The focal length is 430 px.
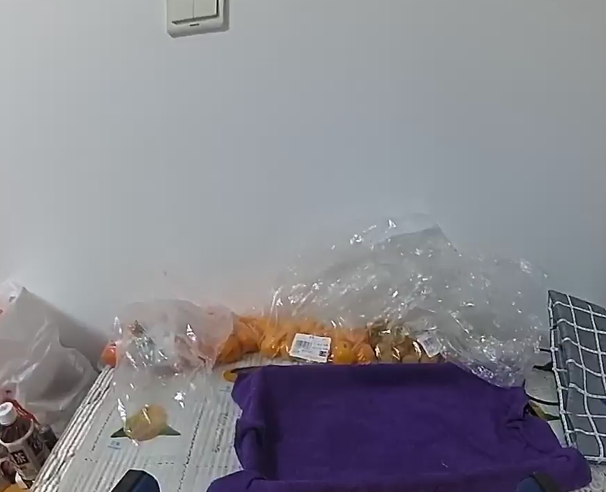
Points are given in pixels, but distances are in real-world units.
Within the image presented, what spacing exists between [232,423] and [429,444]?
235mm

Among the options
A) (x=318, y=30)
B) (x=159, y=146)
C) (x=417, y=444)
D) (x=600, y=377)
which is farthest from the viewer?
(x=159, y=146)

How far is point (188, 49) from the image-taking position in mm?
592

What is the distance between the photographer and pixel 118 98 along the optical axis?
612mm

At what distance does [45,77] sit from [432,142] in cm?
63.6

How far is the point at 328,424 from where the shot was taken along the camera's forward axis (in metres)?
0.467

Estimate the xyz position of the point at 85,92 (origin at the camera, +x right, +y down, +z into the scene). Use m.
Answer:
(-0.347, -0.267, 0.605)

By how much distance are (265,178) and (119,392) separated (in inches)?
14.55

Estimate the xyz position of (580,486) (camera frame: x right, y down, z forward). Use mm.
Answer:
(297, 240, 333)

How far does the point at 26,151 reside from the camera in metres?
0.629

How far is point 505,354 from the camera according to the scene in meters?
0.519

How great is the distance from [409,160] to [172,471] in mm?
535

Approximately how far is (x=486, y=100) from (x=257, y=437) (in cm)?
58.1

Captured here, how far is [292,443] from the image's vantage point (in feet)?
1.430

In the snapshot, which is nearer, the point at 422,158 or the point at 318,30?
the point at 318,30

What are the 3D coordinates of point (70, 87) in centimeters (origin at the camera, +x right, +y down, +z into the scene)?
(-37.5, -28.1, 60.1)

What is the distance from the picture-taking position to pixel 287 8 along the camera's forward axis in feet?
1.883

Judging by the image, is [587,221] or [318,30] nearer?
[318,30]

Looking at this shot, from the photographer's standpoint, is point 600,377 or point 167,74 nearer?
point 600,377

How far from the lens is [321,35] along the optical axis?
23.13 inches

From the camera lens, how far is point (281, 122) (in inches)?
24.74

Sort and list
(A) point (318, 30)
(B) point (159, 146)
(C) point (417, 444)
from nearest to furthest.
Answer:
1. (C) point (417, 444)
2. (A) point (318, 30)
3. (B) point (159, 146)

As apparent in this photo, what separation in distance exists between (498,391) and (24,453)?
2.139 feet
